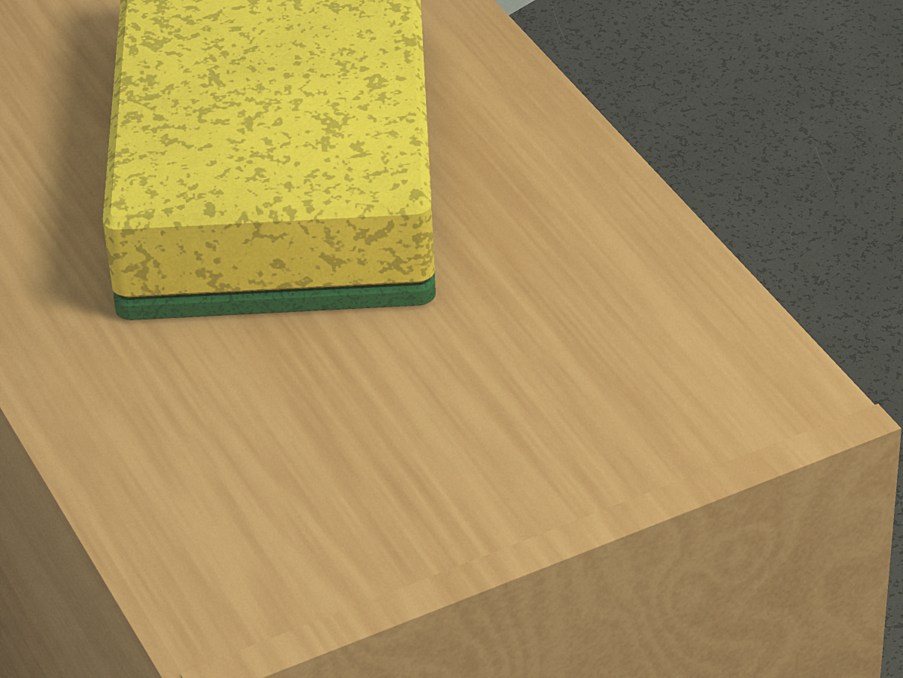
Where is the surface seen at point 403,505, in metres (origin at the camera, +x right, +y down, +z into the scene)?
(-0.010, 0.035, 0.639)

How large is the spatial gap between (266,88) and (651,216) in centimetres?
9.5

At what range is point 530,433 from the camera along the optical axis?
65.4cm

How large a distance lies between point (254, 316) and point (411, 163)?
0.050 meters

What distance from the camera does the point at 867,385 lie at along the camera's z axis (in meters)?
1.251

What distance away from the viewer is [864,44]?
1.436 m

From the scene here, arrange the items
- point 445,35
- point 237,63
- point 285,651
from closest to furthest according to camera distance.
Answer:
point 285,651
point 237,63
point 445,35

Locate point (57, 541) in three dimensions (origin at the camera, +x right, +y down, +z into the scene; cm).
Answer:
(-8.6, 4.4, 65.7)

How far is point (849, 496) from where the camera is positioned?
0.656m

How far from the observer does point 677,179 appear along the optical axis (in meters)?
1.361

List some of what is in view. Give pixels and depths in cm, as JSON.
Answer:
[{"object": "sponge", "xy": [268, 158], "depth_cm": 68.4}]

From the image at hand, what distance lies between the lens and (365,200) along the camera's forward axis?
2.202ft

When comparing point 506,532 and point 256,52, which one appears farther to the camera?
point 256,52

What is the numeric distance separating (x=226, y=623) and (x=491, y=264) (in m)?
0.126

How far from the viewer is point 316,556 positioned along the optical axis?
62.8 cm

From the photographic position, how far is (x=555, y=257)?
2.297 ft

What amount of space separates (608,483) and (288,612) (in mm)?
76

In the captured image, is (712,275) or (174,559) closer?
(174,559)
